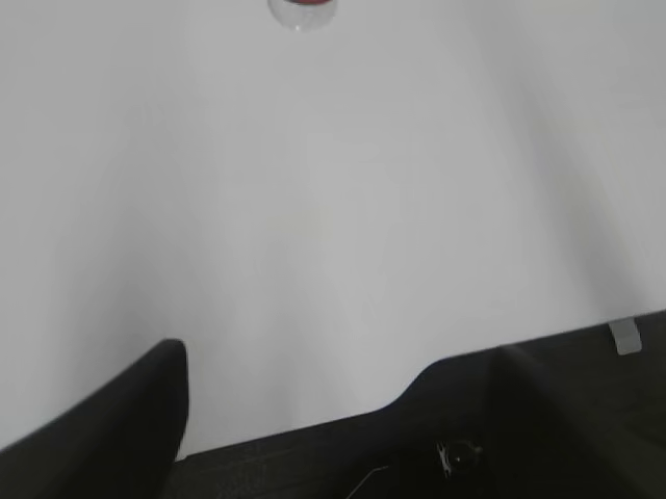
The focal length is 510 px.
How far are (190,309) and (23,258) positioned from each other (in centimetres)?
12.6

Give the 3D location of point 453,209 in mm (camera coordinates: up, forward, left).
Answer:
(19, 414, -97)

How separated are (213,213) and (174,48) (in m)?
0.170

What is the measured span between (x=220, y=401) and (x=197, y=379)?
21 millimetres

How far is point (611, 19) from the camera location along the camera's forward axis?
0.518m

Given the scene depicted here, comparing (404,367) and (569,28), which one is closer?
(404,367)

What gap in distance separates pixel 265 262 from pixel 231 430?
0.118m

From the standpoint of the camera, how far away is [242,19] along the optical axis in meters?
0.479

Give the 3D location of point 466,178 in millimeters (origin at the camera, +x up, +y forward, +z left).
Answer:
(45, 428, -112)

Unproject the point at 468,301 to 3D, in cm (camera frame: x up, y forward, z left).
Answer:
(-5.2, 38.2, -10.1)

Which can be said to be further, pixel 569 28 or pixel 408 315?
pixel 569 28

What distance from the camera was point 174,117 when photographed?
429 millimetres

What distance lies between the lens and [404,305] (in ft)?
1.239

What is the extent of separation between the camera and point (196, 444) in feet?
1.073

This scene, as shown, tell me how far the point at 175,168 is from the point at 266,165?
72 millimetres

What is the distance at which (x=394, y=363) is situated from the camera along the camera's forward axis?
0.359 m

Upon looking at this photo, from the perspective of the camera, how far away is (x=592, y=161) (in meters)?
0.444

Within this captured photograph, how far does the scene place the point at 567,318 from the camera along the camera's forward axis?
38.3cm

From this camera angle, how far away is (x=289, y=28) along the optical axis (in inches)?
18.86

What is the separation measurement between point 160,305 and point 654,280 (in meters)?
0.373
